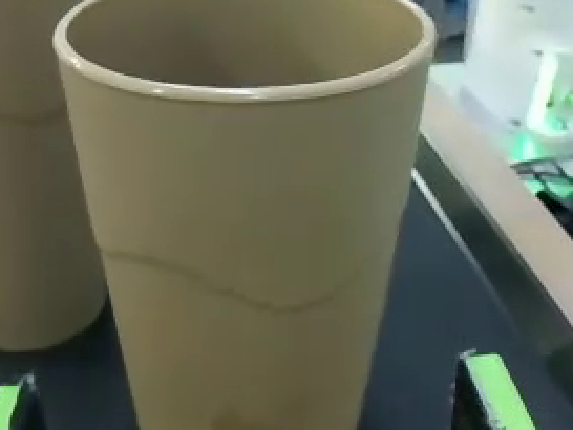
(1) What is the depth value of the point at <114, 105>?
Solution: 14.2 cm
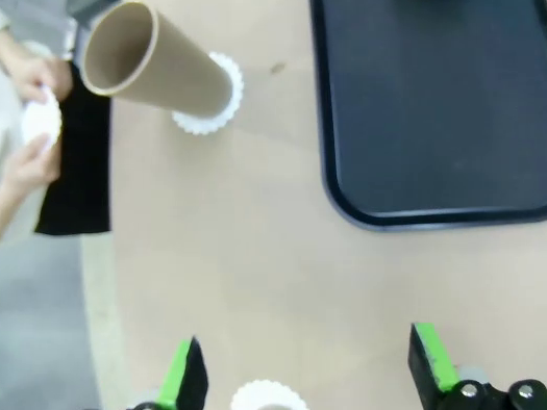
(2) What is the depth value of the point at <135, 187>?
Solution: 46.2 cm
